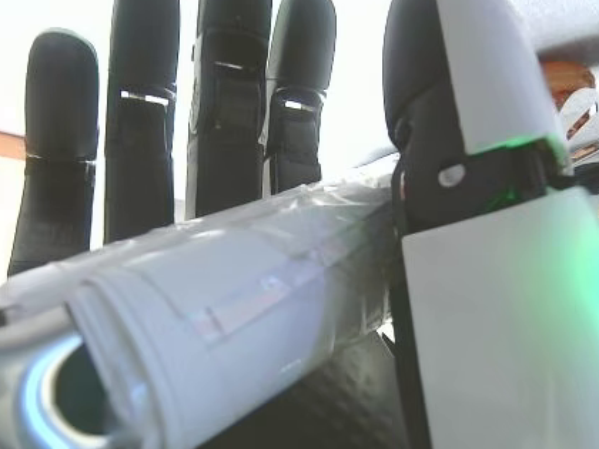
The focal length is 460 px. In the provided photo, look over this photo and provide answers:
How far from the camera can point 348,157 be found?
0.29m

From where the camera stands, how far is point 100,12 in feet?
0.51

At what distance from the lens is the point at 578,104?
0.17 meters

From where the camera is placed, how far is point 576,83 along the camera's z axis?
0.17 m

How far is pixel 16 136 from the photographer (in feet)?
0.84
